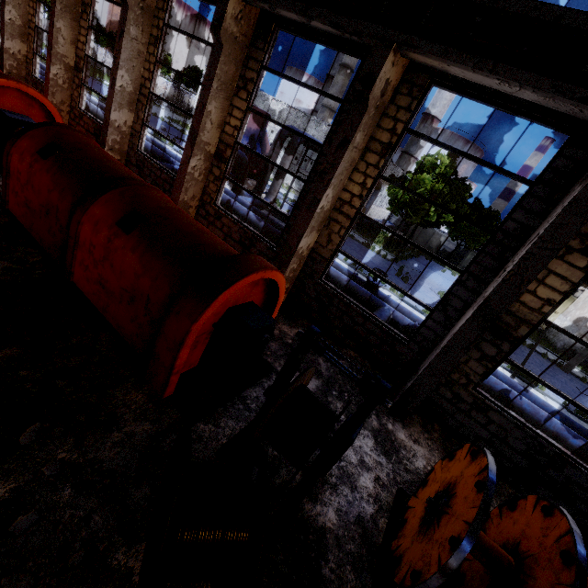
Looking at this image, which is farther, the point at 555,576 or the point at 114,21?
the point at 114,21

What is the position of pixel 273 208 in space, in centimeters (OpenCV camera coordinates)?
(-61, -252, 862)

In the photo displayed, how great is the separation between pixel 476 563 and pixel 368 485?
1628 millimetres

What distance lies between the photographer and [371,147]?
22.8ft

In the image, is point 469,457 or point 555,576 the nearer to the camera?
point 555,576

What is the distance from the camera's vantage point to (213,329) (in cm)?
504

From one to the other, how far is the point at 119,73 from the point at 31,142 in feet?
18.7

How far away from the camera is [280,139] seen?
15891 millimetres

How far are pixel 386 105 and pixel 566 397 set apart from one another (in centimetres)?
722

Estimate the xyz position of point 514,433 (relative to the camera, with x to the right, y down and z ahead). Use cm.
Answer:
(482, 303, 641)

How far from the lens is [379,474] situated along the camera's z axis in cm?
534

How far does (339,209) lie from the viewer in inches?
299

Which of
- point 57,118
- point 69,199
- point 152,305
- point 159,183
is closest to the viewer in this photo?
point 152,305

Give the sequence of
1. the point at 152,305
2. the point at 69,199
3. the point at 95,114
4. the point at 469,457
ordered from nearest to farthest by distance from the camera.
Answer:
the point at 469,457 → the point at 152,305 → the point at 69,199 → the point at 95,114

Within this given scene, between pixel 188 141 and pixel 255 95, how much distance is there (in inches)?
93.8

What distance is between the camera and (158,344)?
4.32 m

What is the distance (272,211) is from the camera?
2027 centimetres

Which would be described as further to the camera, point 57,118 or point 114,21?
point 114,21

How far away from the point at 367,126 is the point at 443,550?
7300 mm

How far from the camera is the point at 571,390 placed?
17047 mm

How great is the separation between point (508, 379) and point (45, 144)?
14.4 m

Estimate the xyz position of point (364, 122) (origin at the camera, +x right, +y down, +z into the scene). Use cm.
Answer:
(152, -371, 636)

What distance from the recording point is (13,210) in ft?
21.9
